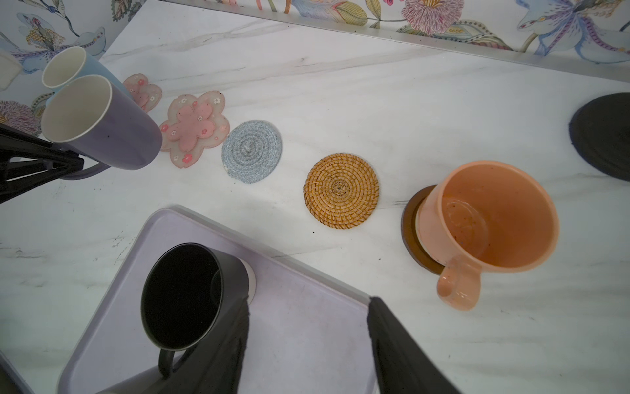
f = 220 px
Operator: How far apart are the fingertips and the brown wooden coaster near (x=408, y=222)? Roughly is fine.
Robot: 23 cm
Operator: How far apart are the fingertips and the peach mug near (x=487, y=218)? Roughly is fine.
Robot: 26 cm
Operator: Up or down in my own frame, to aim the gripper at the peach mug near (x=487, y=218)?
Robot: down
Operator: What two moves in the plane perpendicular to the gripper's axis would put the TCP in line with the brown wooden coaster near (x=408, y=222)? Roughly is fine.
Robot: right by 13 cm, down by 8 cm
